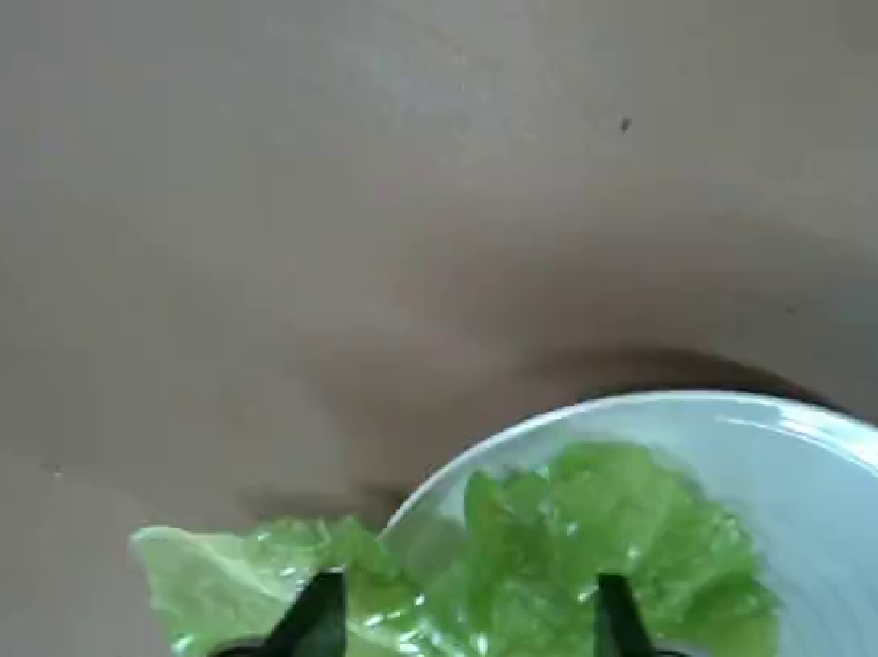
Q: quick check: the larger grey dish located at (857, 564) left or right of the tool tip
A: right
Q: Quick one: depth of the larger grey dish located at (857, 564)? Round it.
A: 0.15 meters
